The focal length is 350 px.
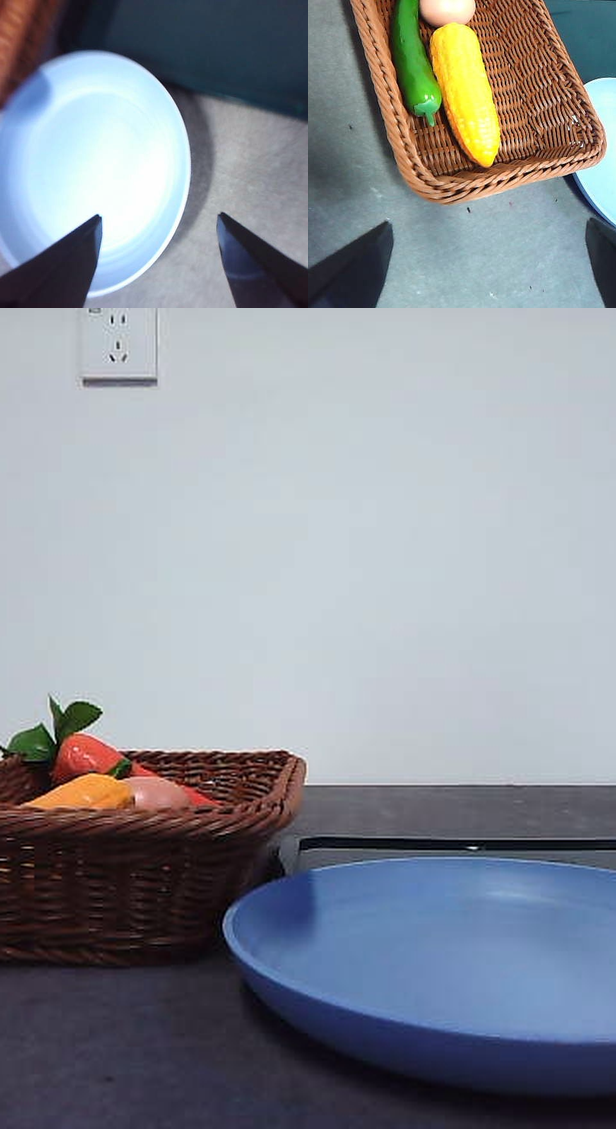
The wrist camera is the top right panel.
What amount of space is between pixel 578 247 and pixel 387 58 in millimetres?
251

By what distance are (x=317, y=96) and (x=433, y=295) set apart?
19.7 centimetres

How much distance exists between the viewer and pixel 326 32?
0.346 m

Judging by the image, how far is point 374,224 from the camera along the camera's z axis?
0.951ft

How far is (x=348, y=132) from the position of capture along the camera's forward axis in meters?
0.314

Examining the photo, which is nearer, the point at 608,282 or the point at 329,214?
the point at 608,282

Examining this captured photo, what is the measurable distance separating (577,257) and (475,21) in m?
0.280

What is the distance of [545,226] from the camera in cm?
33.8

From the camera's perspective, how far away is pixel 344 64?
33.9cm

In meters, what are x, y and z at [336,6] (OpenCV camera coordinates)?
(-0.127, -0.150, 0.362)

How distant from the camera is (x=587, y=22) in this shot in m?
0.485

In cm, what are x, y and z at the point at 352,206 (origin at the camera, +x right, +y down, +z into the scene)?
(-8.8, 4.2, 29.1)

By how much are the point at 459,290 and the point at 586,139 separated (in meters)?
0.180

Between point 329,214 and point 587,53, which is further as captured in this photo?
point 587,53

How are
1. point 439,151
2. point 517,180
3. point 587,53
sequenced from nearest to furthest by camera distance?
point 517,180, point 439,151, point 587,53

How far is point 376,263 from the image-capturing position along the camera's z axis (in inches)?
4.33

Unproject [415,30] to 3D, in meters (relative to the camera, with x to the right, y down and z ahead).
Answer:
(-0.044, -0.116, 0.328)

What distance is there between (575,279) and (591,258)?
0.240 meters

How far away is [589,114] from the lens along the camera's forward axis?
32.9 cm

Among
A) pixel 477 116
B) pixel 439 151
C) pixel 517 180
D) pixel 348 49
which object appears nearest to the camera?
pixel 517 180

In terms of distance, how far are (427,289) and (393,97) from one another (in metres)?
0.153

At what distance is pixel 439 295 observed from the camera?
28.4cm

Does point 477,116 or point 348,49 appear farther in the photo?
point 348,49
